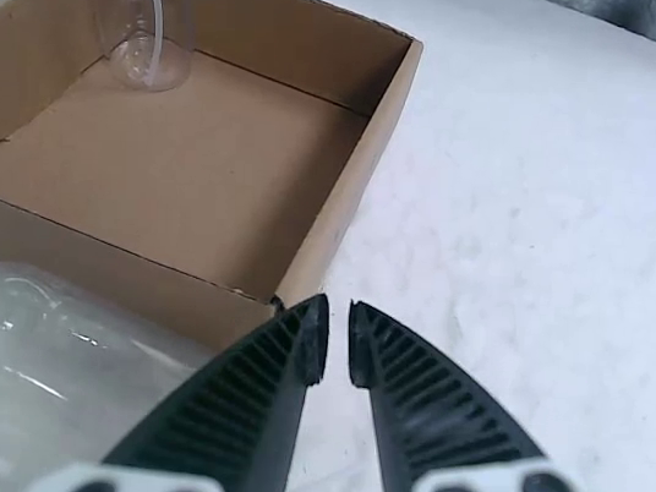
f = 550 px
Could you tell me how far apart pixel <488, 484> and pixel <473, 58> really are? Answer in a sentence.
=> Between pixel <488, 484> and pixel <473, 58>, the distance is 318 mm.
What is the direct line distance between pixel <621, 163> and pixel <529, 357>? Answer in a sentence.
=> Taking depth into account, pixel <621, 163> and pixel <529, 357> are 148 mm apart.
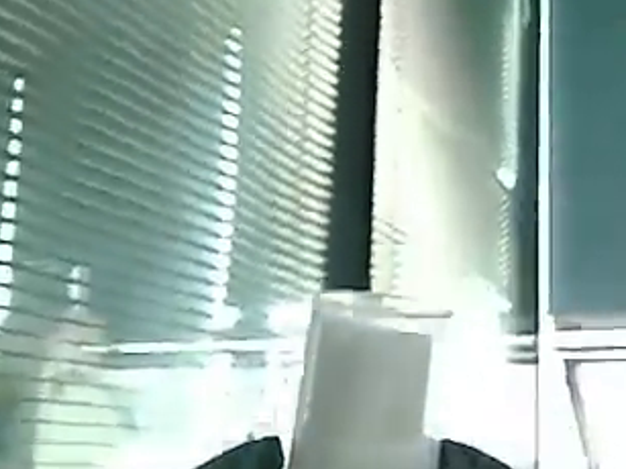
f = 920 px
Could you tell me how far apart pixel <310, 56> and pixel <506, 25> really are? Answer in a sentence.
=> Between pixel <310, 56> and pixel <506, 25>, the distance is 765 mm.
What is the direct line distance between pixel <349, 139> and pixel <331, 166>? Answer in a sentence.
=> Taking depth into account, pixel <349, 139> and pixel <331, 166> are 72 mm apart.
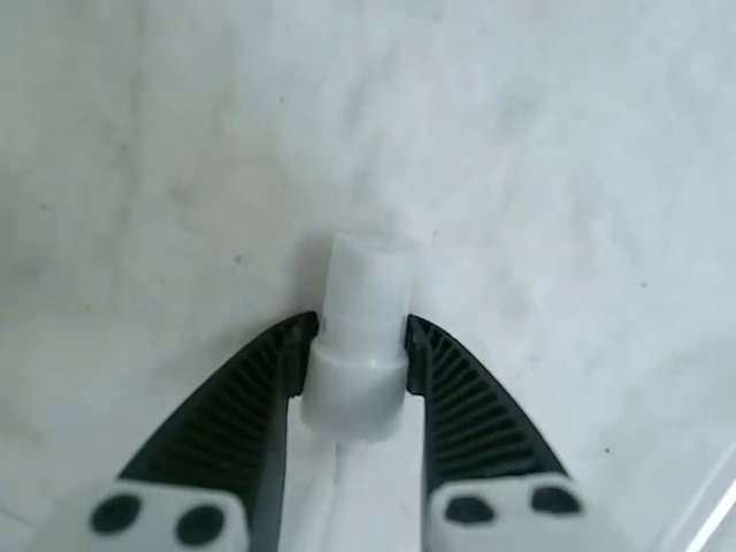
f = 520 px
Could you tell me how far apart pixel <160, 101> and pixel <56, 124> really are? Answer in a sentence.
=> Between pixel <160, 101> and pixel <56, 124>, the distance is 26 mm.
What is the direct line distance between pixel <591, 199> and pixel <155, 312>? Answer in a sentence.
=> Taking depth into account, pixel <591, 199> and pixel <155, 312> are 123 mm apart.
